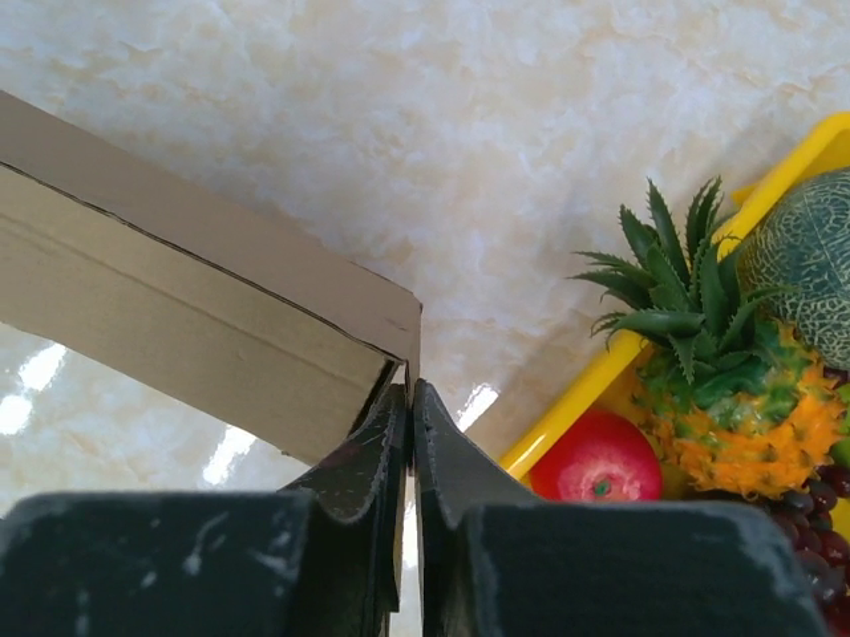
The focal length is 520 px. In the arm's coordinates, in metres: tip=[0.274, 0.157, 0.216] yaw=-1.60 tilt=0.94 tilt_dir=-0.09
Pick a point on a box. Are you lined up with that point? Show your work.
Box: pixel (160, 291)
Where the gripper would land if it went straight down: (390, 372)
Offset right in the image: about -0.076 m
Offset up in the image: about 0.030 m
Image right, in the arm's axes = (cos(yaw), sin(yaw)) = (cos(-1.60), sin(-1.60)) = (-0.029, -1.000)
Image up, in the arm's axes = (-sin(yaw), cos(yaw)) = (1.000, -0.029)
Move = offset right * image right + offset up * image up = -0.076 * (-0.029, -1.000) + 0.030 * (1.000, -0.029) = (0.032, 0.075) m
New position = tip + move = (0.274, 0.157) + (0.032, 0.075) = (0.306, 0.232) m
Length of the move = sqrt(0.032^2 + 0.075^2) = 0.082 m
Lined up (within 0.02 m)? 0.082 >= 0.02, so no
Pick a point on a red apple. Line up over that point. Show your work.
Red apple: pixel (598, 462)
Where the gripper would land if it went straight down: (390, 372)
Offset right in the image: about 0.114 m
Offset up in the image: about -0.049 m
Image right, in the arm's axes = (cos(yaw), sin(yaw)) = (cos(-1.60), sin(-1.60)) = (-0.029, -1.000)
Image up, in the arm's axes = (-sin(yaw), cos(yaw)) = (1.000, -0.029)
Move = offset right * image right + offset up * image up = 0.114 * (-0.029, -1.000) + (-0.049) * (1.000, -0.029) = (-0.052, -0.113) m
New position = tip + move = (0.274, 0.157) + (-0.052, -0.113) = (0.222, 0.044) m
Length of the move = sqrt((-0.052)^2 + (-0.113)^2) = 0.124 m
Already lined up (within 0.02 m)? 0.124 >= 0.02, so no
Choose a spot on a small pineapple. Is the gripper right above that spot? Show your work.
Small pineapple: pixel (723, 385)
Where the gripper would land if it went straight down: (390, 372)
Offset right in the image: about 0.167 m
Offset up in the image: about -0.003 m
Image right, in the arm's axes = (cos(yaw), sin(yaw)) = (cos(-1.60), sin(-1.60)) = (-0.029, -1.000)
Image up, in the arm's axes = (-sin(yaw), cos(yaw)) = (1.000, -0.029)
Move = offset right * image right + offset up * image up = 0.167 * (-0.029, -1.000) + (-0.003) * (1.000, -0.029) = (-0.008, -0.167) m
New position = tip + move = (0.274, 0.157) + (-0.008, -0.167) = (0.266, -0.010) m
Length of the move = sqrt((-0.008)^2 + (-0.167)^2) = 0.167 m
Lined up (within 0.02 m)? 0.167 >= 0.02, so no
